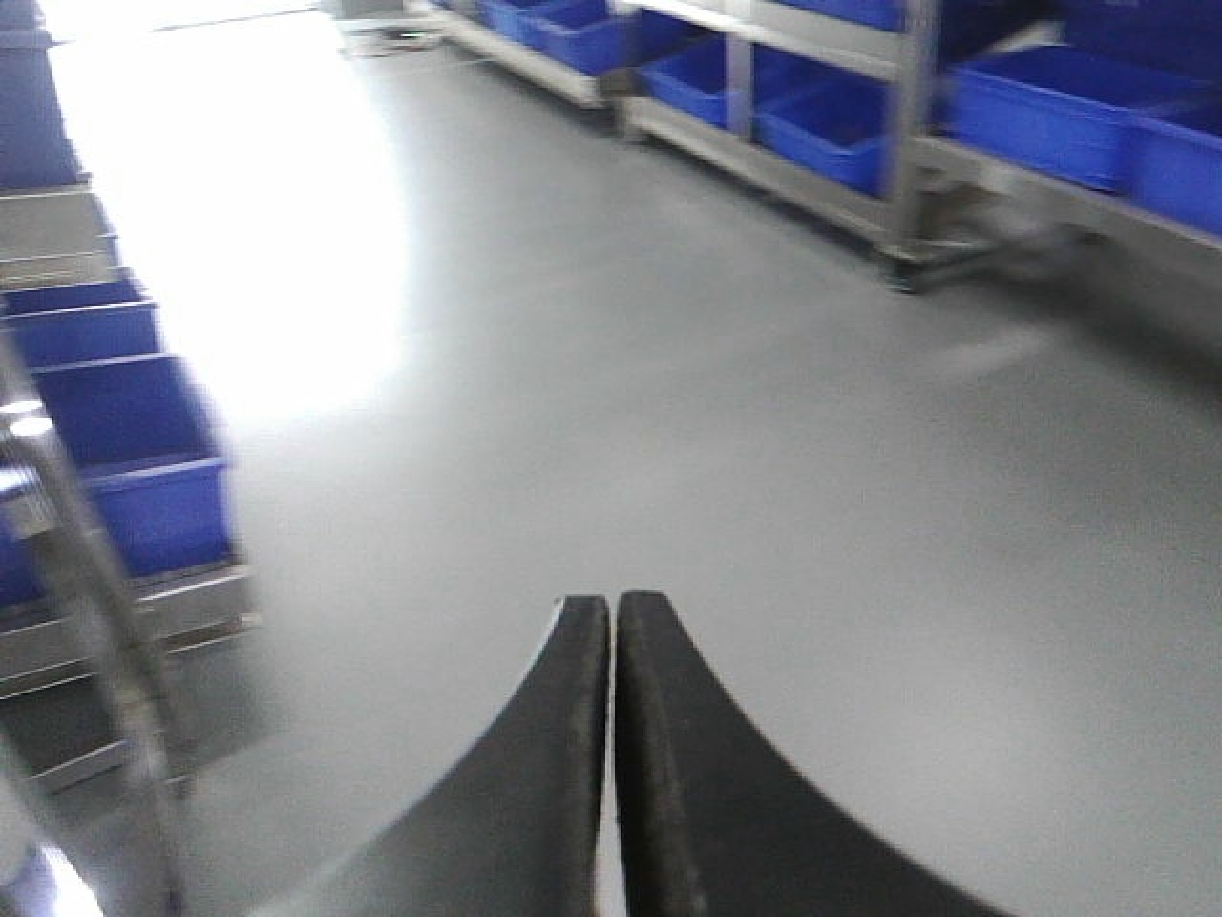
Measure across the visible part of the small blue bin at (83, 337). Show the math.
Actual size ~ 8.2 cm
Opposite edges: (80, 309), (86, 360)
Size in pixels = sqrt((86 - 80)**2 + (360 - 309)**2) = 51 px
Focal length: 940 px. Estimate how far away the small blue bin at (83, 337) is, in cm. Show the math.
Distance = focal length * actual size / size in pixels = 940 * 8.2 / 51 = 151.1 cm
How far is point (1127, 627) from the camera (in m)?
1.439
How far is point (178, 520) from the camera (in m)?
1.229
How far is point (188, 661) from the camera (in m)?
1.434
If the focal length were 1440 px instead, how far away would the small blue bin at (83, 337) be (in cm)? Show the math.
Distance = focal length * actual size / size in pixels = 1440 * 8.2 / 51 = 231.5 cm
